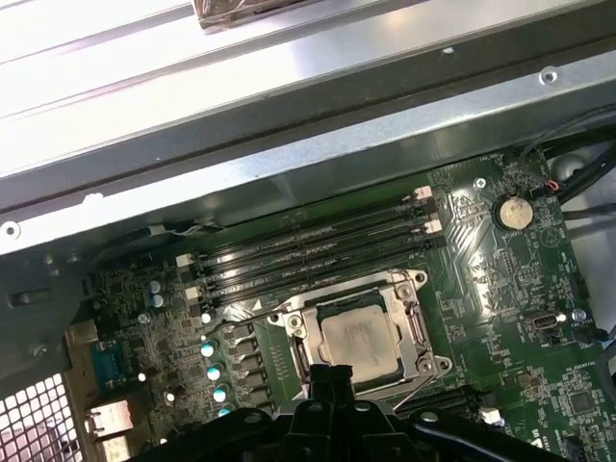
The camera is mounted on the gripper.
The spot at (596, 425) lies at roughly 9.1 inches from the camera.
The depth at the spot at (279, 370) is 9.4 inches.
A string stretched from the spot at (189, 441) to the spot at (31, 123) would measure 11.0 inches.
